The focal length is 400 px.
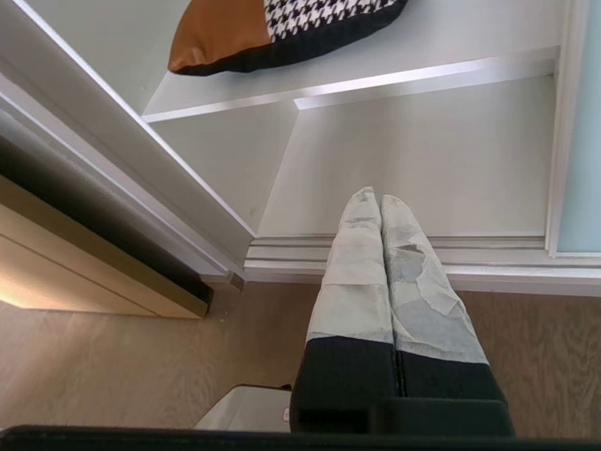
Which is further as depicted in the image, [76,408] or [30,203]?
[76,408]

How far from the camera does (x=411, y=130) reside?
1035 mm

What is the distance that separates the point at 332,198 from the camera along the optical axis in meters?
1.053

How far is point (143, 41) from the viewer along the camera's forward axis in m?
0.780

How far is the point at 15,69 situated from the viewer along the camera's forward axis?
0.619 m

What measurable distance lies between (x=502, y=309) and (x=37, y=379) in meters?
1.348

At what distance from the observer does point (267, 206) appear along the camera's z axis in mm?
1136

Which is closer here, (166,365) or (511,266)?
(511,266)

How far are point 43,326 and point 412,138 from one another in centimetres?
130.4

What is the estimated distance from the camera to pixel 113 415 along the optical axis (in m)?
1.112

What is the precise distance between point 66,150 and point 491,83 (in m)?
0.961

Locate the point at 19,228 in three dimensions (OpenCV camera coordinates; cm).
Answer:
(-50.9, 0.5, 77.9)

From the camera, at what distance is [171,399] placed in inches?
41.40

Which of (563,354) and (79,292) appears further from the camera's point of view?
(79,292)

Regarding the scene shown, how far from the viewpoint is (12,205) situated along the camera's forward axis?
718 millimetres

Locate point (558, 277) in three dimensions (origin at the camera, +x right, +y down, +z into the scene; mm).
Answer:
(509, 103, 746)

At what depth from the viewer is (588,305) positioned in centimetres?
74.9

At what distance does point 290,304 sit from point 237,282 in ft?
0.562

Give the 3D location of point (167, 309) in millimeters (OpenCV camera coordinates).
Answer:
(-340, 216, 1072)

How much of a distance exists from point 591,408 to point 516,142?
22.14 inches

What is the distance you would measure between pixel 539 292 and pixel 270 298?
0.633m
